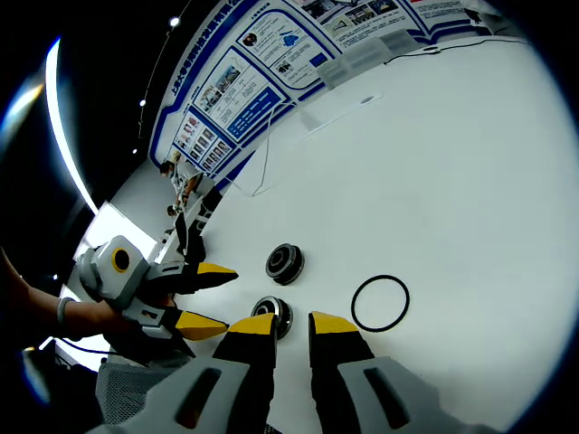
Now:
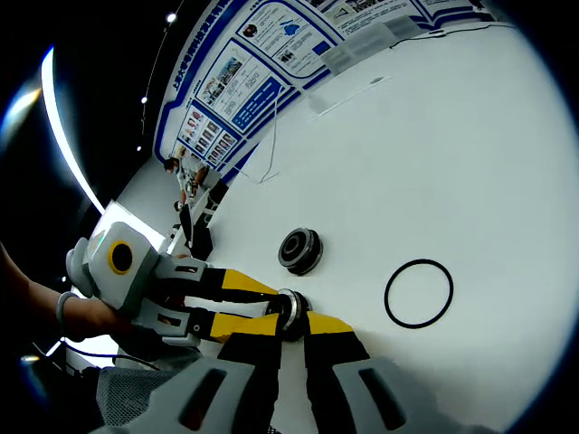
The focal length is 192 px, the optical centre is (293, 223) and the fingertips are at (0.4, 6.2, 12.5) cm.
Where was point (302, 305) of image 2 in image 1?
[284, 310]
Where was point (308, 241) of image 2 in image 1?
[291, 256]
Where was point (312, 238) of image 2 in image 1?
[295, 253]
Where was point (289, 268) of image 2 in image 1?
[274, 278]
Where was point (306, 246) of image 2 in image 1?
[289, 260]
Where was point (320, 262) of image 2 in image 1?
[302, 274]
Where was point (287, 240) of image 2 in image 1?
[273, 254]
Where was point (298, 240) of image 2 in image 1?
[282, 254]
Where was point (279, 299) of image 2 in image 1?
[264, 304]
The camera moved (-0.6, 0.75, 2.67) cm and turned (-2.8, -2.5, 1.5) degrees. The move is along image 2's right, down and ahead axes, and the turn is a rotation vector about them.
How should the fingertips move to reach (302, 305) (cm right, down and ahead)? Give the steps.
Match in image 1: (284, 310)
Lens distortion: small
Without the rotation = (284, 310) rotated by (2.8, 2.5, -1.5) degrees = (295, 299)
Parallax in x = 295 - 302 = -7 px, too small to triangulate
Estimated depth ≈ 13.7 cm
Right of the camera ≈ 0.7 cm
Down from the camera ≈ 6.2 cm
Offset = (right, down, depth) - fingertips = (0.7, 6.2, 13.7) - (0.4, 6.2, 12.5) = (0.3, 0.0, 1.2) cm
Between the fingers? maybe
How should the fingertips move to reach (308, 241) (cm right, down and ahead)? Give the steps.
Match in image 1: (291, 256)
Lens distortion: small
Without the rotation = (291, 256) rotated by (2.8, 2.5, -1.5) degrees = (300, 246)
Parallax in x = 300 - 308 = -8 px, too small to triangulate
Estimated depth ≈ 16.5 cm
Right of the camera = (x - centre x) * depth / focal length = (308 - 293) * 16.5 / 192 = 1.3 cm
Down from the camera = (y - centre y) * depth / focal length = (241 - 223) * 16.5 / 192 = 1.5 cm
Offset = (right, down, depth) - fingertips = (1.3, 1.5, 16.5) - (0.4, 6.2, 12.5) = (0.9, -4.7, 4.0) cm
Between the fingers? no
